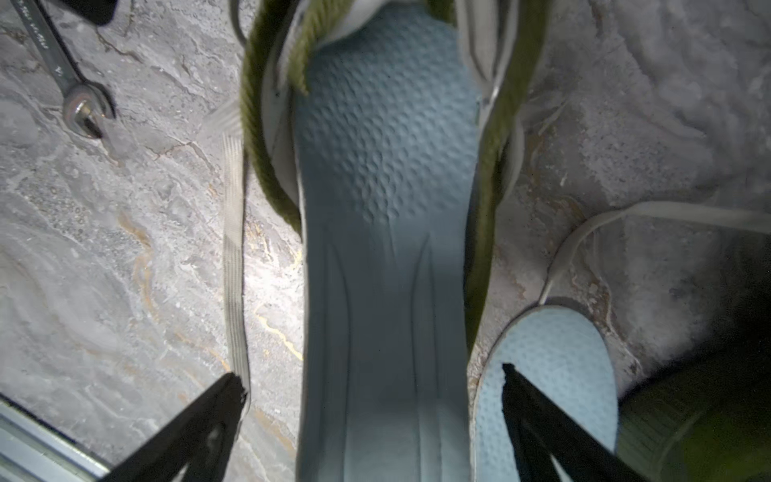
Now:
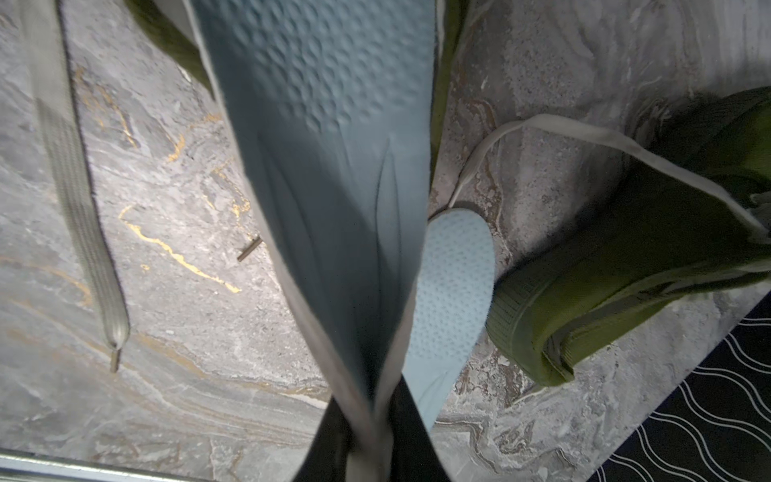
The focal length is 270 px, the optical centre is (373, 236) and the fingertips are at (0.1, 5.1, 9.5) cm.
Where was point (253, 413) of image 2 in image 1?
out of view
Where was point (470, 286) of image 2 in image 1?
[583, 399]
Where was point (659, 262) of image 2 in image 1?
out of view
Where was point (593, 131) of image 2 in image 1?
[725, 214]
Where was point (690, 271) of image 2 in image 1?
out of view
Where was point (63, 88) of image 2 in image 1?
[239, 227]
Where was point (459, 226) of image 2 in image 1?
[556, 326]
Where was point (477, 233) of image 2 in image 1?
[581, 334]
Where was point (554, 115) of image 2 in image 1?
[663, 201]
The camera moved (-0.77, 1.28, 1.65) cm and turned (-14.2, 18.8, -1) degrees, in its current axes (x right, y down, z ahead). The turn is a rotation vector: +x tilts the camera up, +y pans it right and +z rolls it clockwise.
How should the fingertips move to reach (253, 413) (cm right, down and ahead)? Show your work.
Match in image 1: out of view, so can't triangulate
Depth by eye: about 19.7 cm
Right of the camera: about -8.8 cm
Down from the camera: about 12.1 cm
Offset = (right, down, depth) - fingertips = (-8.8, 12.1, 19.7) - (0.1, 5.1, 9.5) = (-8.9, 7.0, 10.2) cm
If I closed now, would that point be between the fingertips? no
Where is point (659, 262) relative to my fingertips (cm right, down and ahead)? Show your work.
Match in image 1: out of view, so can't triangulate
Depth by eye: about 15.0 cm
Right of the camera = (x - centre x) * depth / focal length = (659 - 373) * 15.0 / 270 = 15.9 cm
Down from the camera = (y - centre y) * depth / focal length = (262 - 236) * 15.0 / 270 = 1.4 cm
Offset = (right, down, depth) - fingertips = (15.9, 1.4, 15.0) - (0.1, 5.1, 9.5) = (15.8, -3.7, 5.5) cm
If I closed now, would that point be between the fingertips? no
